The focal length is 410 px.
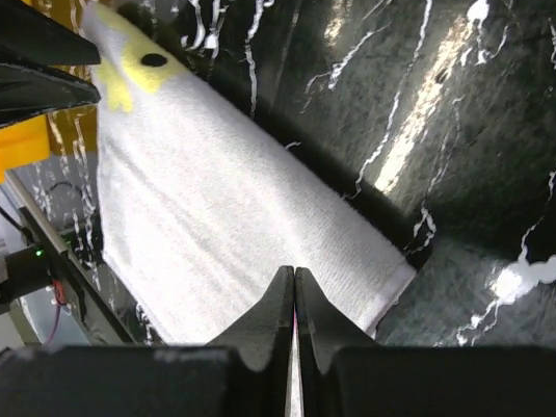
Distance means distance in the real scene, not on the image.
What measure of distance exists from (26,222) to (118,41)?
49.1 cm

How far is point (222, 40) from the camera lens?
0.201 metres

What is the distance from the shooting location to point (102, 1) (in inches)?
10.74

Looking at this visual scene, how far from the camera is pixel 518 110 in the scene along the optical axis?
0.384ft

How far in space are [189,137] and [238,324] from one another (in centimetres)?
14.8

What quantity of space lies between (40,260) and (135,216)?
34.7cm

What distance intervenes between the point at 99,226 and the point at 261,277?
0.262 metres

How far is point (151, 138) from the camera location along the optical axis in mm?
255

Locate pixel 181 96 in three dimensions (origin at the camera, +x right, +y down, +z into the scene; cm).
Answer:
(-4.9, -5.7, 21.3)

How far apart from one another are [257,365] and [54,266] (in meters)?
0.628

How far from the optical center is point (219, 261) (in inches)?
9.93

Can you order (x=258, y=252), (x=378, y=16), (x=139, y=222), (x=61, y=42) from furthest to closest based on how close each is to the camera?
(x=139, y=222)
(x=61, y=42)
(x=258, y=252)
(x=378, y=16)

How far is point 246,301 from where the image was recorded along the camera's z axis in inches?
9.62

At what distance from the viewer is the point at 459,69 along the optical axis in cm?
12.6

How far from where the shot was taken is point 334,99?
0.539 ft

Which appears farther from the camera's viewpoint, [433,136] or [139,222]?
[139,222]

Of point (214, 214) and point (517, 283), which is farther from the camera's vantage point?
point (214, 214)

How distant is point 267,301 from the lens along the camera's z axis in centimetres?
10.6

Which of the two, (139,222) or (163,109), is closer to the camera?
(163,109)

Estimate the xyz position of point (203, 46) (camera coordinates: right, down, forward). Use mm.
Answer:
(-38, -83, 213)

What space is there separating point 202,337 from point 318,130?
7.80 inches

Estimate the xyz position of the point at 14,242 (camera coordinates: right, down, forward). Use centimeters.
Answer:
(-43.9, 5.8, 69.4)

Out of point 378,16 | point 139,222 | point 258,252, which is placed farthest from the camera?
point 139,222
